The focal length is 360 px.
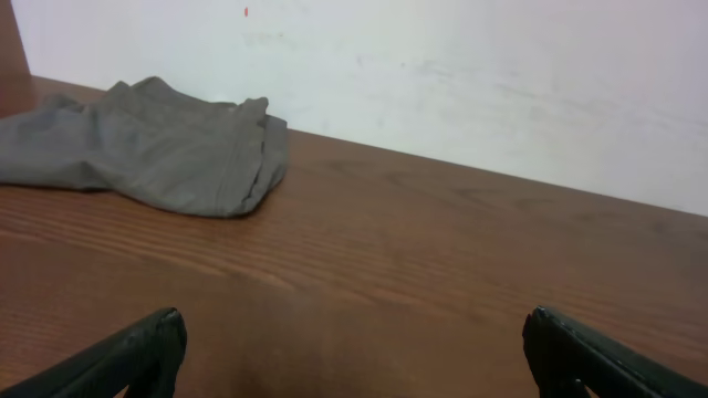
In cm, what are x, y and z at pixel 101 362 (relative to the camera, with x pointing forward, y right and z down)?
(6.6, -4.8, 3.0)

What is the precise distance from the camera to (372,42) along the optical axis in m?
0.52

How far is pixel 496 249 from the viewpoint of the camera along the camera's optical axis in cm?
42.8

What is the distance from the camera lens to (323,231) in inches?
15.36

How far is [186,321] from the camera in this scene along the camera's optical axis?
0.883ft

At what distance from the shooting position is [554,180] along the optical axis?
61.3 centimetres

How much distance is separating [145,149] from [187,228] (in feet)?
0.47

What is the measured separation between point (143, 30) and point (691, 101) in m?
0.83

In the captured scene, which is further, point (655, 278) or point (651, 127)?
point (651, 127)

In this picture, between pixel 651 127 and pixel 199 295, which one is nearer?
pixel 199 295

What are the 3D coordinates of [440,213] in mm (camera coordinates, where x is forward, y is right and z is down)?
(466, 109, 18)

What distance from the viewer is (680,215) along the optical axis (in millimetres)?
622

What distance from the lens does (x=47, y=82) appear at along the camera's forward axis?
55.4 cm

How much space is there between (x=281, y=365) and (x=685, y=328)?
422 mm

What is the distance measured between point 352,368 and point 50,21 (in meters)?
0.65

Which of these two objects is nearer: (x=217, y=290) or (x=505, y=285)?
(x=217, y=290)

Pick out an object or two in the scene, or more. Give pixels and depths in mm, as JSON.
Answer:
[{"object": "white wall", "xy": [443, 77], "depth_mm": 537}]

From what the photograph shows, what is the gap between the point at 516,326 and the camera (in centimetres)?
33.1
